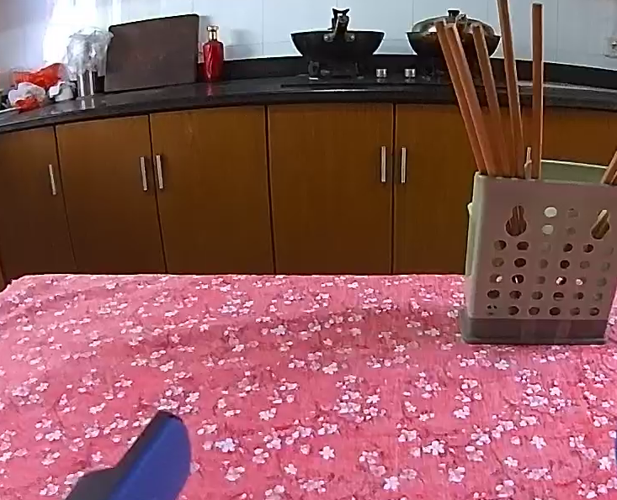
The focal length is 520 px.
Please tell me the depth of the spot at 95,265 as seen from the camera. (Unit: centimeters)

Approx. 178.3 centimeters

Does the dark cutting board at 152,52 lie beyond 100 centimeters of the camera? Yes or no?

Yes

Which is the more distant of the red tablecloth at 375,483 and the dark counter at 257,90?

The dark counter

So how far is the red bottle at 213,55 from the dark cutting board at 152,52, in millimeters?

Approx. 282 millimeters

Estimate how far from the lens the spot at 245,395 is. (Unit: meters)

Approx. 0.361 meters

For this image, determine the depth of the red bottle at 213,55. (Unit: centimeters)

Approx. 194.9 centimeters

